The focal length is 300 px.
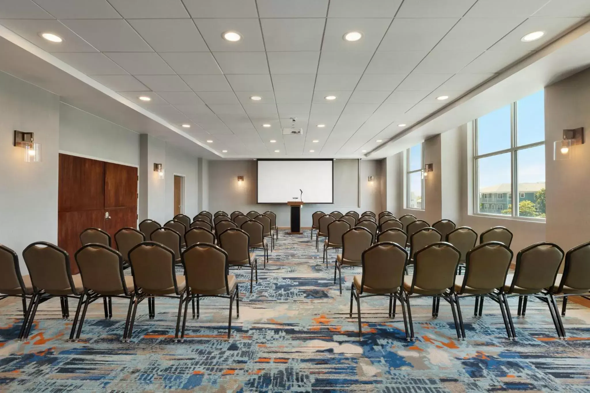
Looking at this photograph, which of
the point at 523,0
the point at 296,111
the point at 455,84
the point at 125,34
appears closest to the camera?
the point at 523,0

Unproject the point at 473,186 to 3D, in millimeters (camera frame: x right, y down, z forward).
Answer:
(4867, -283, 8141)

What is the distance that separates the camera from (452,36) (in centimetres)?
335

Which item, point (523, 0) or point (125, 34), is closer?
point (523, 0)

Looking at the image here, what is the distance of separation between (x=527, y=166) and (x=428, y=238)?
11.7ft

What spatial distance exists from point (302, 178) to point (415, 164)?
15.5ft

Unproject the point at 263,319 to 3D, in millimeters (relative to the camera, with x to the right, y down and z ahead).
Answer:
(-373, 1451, 3523)

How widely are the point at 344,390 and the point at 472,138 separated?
8.00 m

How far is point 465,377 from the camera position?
7.77 feet

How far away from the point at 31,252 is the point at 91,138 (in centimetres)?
419

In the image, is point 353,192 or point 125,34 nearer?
point 125,34

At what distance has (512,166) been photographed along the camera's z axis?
673cm

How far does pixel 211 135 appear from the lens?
8828mm

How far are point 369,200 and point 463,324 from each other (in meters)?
11.1

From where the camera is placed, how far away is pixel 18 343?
2.91m

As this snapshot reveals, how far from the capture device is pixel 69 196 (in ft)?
18.5

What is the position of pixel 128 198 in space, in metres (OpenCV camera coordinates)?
(-4.27, 0.04, 7.66)

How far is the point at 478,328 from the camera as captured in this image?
129 inches

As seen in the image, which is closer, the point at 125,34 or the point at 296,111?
the point at 125,34

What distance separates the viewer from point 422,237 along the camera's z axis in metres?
4.66

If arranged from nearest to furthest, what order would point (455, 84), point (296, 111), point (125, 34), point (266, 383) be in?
1. point (266, 383)
2. point (125, 34)
3. point (455, 84)
4. point (296, 111)

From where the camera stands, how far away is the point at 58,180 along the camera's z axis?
207 inches

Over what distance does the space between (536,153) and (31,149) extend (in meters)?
8.92
